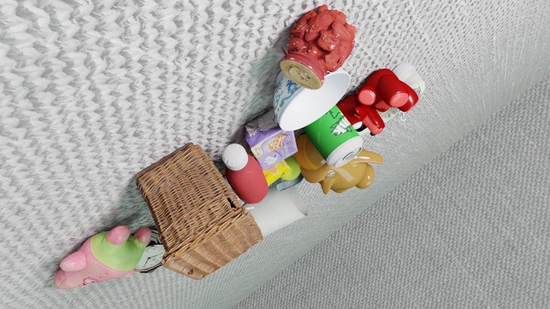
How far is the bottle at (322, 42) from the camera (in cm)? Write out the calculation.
Edge pixels: (343, 12), (292, 81)
True size across the view ~ 12.7 cm
Size in the image = sqrt((343 - 292)**2 + (81 - 12)**2) = 86 px
Focal length ~ 440 px
Distance = focal length * true size / size in the image = 440 * 12.7 / 86 = 65.0 cm
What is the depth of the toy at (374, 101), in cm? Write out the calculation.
Edge pixels: (349, 122), (415, 71)
True size across the view ~ 19.1 cm
Size in the image = sqrt((415 - 349)**2 + (122 - 71)**2) = 83 px
Distance = focal length * true size / size in the image = 440 * 19.1 / 83 = 101.3 cm
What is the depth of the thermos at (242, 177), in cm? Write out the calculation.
Edge pixels: (229, 144), (258, 202)
True size across the view ~ 12.9 cm
Size in the image = sqrt((258 - 229)**2 + (202 - 144)**2) = 65 px
Distance = focal length * true size / size in the image = 440 * 12.9 / 65 = 87.3 cm
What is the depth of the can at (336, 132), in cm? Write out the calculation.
Edge pixels: (320, 117), (351, 160)
True size across the view ~ 11.1 cm
Size in the image = sqrt((351 - 320)**2 + (160 - 117)**2) = 53 px
Distance = focal length * true size / size in the image = 440 * 11.1 / 53 = 92.2 cm
